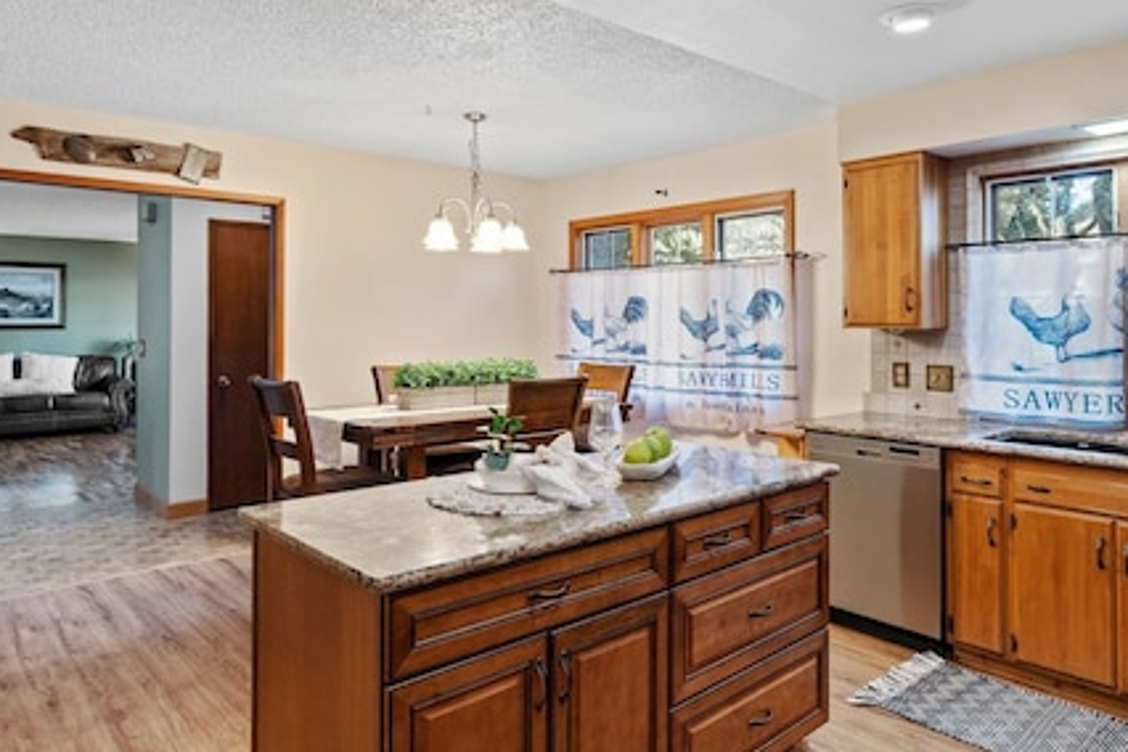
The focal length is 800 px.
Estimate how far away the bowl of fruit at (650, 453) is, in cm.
228.7
